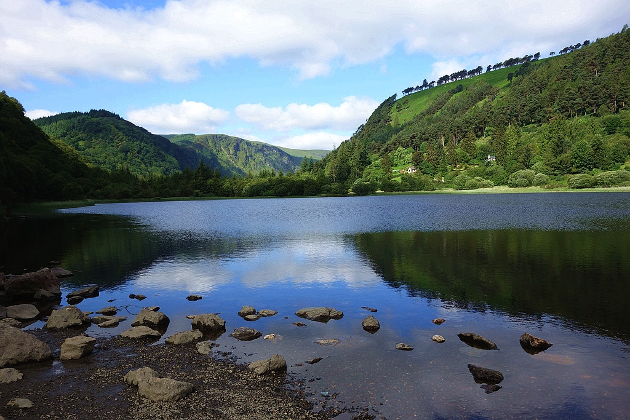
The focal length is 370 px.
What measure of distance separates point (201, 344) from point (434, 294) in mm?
14089

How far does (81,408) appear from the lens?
35.3ft

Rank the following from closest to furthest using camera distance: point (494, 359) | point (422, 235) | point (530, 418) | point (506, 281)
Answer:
point (530, 418) < point (494, 359) < point (506, 281) < point (422, 235)

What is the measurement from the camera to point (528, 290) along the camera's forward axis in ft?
74.4

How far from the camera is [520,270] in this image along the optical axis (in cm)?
2755

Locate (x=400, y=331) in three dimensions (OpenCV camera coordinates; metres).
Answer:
(3.97, 5.64, 17.06)

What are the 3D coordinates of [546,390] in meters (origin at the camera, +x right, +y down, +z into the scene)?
(7.43, 5.80, 11.79)

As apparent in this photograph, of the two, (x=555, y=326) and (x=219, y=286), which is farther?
(x=219, y=286)

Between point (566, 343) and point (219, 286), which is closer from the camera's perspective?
point (566, 343)

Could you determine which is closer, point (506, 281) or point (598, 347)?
point (598, 347)

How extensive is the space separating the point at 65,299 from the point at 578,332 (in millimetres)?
28605

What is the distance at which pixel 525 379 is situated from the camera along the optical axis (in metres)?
12.5

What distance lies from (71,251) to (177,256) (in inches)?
543

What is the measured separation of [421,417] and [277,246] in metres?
32.4

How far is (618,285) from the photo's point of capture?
22828 millimetres

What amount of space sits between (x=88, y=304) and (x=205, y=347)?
38.9ft

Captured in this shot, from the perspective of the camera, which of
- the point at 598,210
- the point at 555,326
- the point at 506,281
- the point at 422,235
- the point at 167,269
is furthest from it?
the point at 598,210

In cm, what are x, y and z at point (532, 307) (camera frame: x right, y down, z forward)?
(1166, 525, 1966)

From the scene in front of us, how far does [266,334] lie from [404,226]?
138 feet

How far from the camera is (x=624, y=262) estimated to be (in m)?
28.3

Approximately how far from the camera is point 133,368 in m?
13.6

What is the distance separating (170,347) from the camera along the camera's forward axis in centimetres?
1558

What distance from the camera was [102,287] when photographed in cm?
2630
